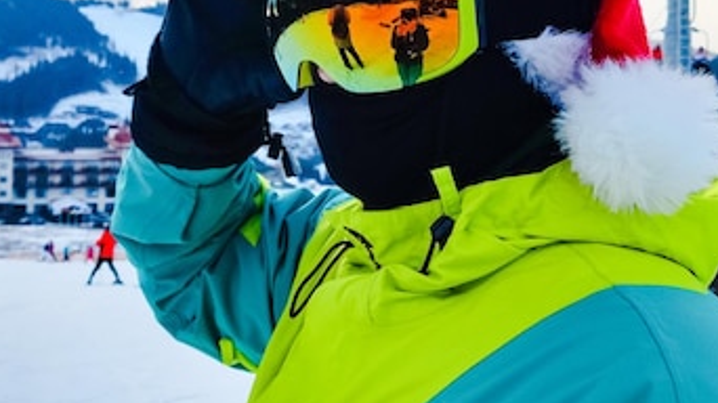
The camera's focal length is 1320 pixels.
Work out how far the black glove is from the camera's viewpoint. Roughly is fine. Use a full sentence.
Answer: The black glove sits 1.24 metres from the camera.
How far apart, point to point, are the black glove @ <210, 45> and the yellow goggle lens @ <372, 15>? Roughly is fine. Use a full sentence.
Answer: The estimated distance from the yellow goggle lens @ <372, 15> to the black glove @ <210, 45> is 0.31 metres.
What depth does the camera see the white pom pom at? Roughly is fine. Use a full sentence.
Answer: The depth at the white pom pom is 0.86 metres.
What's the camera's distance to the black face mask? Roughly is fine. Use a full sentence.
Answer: Looking through the camera, the black face mask is about 0.96 metres away.
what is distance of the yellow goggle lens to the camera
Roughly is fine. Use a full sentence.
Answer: The yellow goggle lens is at a depth of 0.96 metres.
